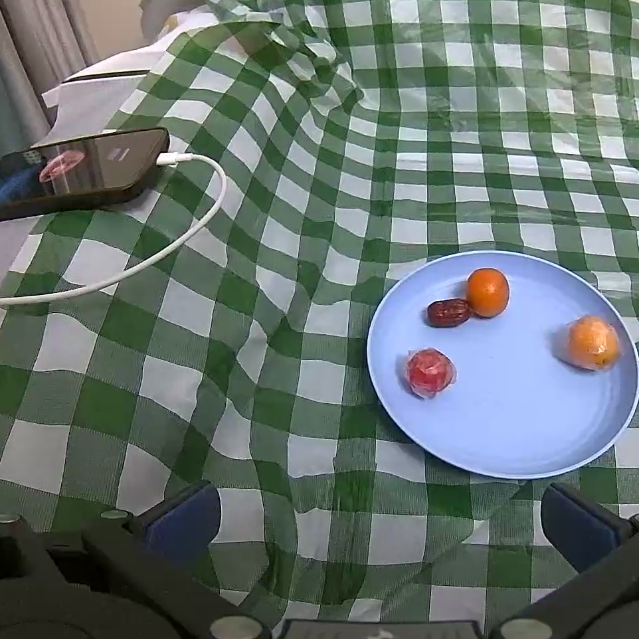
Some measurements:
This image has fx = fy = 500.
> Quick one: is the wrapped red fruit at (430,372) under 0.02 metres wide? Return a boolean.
False
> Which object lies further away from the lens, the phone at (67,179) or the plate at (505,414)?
The plate
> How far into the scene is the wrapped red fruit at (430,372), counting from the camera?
32.3 centimetres
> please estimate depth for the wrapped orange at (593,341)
32.8 centimetres
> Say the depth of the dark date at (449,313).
36.6 centimetres
